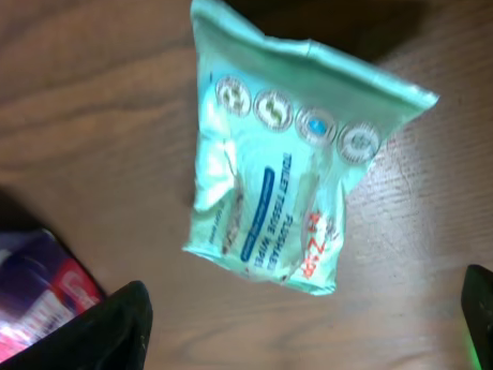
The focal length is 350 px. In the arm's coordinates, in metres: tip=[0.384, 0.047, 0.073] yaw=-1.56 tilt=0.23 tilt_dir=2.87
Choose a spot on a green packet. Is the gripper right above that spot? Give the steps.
Green packet: at (331, 91)
Spot straight below the gripper: (308, 140)
Error right in the image ~ 0.008 m
Error up in the image ~ 0.038 m
Image right, in the arm's axes = (cos(yaw), sin(yaw)) = (cos(-1.56), sin(-1.56)) = (0.011, -1.000)
Image up, in the arm's axes = (-sin(yaw), cos(yaw)) = (1.000, 0.011)
Move = error right * image right + error up * image up = 0.008 * (0.011, -1.000) + 0.038 * (1.000, 0.011) = (0.038, -0.008) m
Target = tip + move = (0.384, 0.047) + (0.038, -0.008) = (0.422, 0.039) m
Length of the move = sqrt(0.038**2 + (-0.008)**2) = 0.039 m
Lined up (within 0.02 m)? 0.039 >= 0.02, so no
